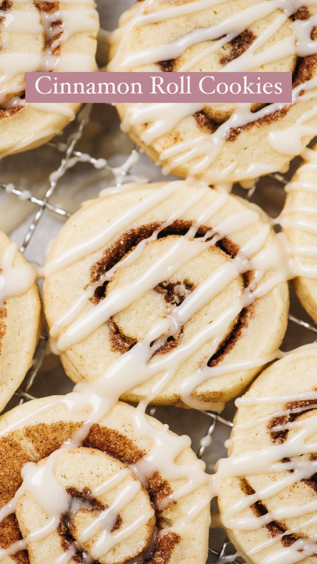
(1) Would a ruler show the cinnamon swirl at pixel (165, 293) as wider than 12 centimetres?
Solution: no
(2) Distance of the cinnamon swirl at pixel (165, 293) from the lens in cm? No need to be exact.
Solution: 22 centimetres
